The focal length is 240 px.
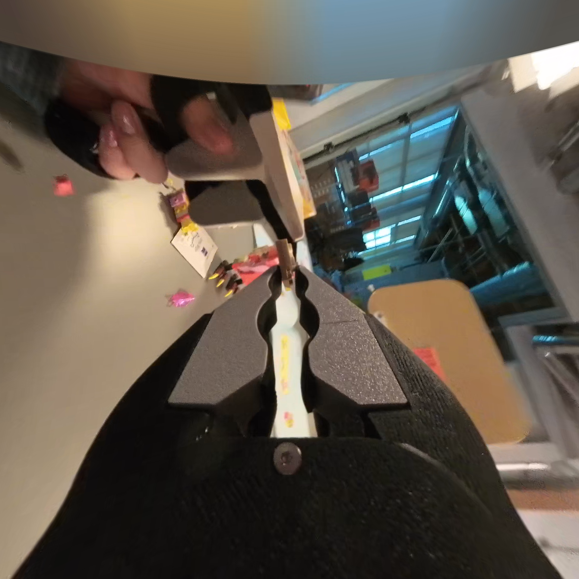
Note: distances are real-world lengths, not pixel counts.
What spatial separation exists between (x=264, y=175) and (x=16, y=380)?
15.4cm

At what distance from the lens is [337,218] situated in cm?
483.7

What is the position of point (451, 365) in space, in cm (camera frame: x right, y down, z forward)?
(34.1, 16.0, 51.0)

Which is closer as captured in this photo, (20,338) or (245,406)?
(245,406)

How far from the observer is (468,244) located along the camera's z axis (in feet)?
15.508

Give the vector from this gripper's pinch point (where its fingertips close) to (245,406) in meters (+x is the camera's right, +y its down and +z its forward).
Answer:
(-0.012, 0.047, -0.084)

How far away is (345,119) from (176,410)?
394.8 cm

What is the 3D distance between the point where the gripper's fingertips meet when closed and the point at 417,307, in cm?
51.5

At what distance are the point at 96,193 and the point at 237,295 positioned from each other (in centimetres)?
15.2

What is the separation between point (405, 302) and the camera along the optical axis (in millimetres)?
576

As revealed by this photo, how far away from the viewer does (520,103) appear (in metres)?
2.623

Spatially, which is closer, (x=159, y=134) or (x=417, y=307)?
(x=159, y=134)

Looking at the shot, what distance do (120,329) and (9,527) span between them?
0.317 ft

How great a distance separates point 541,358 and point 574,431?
103.9cm

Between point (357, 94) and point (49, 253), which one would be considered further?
point (357, 94)

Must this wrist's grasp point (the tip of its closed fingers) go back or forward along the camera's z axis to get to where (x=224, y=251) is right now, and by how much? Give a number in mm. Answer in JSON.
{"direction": "forward", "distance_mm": 167}

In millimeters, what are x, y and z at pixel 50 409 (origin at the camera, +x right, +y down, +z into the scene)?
(-120, 60, 122)

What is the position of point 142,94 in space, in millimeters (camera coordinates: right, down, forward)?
(-77, -101, 126)

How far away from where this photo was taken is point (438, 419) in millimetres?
61

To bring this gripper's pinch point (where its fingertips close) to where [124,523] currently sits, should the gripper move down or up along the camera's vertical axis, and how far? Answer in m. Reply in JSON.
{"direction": "down", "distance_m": 0.054}

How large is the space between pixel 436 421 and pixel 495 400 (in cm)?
58.4

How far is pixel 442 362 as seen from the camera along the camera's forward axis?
51.5 centimetres

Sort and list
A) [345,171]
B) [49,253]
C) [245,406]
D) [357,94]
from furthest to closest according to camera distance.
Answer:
1. [345,171]
2. [357,94]
3. [49,253]
4. [245,406]

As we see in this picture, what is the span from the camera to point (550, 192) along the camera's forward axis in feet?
7.835

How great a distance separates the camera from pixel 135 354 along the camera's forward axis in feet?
0.559

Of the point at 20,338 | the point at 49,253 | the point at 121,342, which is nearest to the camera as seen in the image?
the point at 20,338

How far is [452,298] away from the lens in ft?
1.864
